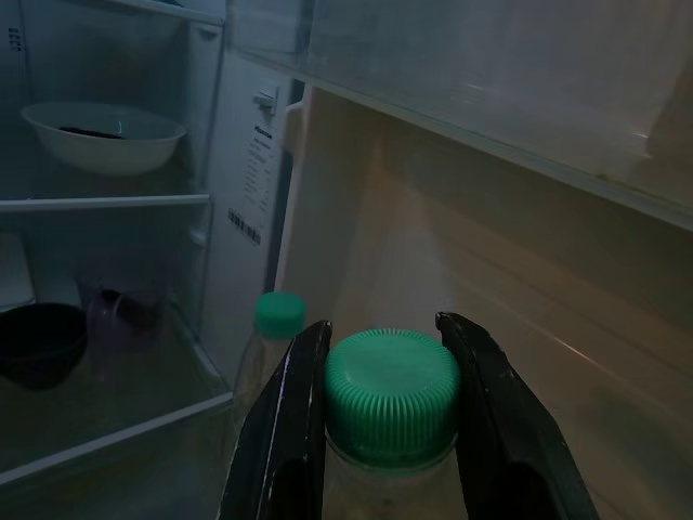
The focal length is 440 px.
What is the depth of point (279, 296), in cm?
25.2
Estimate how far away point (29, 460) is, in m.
0.41
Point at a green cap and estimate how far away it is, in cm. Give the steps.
Position in the image: (391, 379)
Opposite edges: (392, 329), (392, 468)
Span in pixels = 468 − 329 = 139 px
Actual span ≈ 2.8 cm
Distance = focal length × actual span / span in pixels = 440 × 2.8 / 139 = 8.9 cm
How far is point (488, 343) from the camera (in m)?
0.09
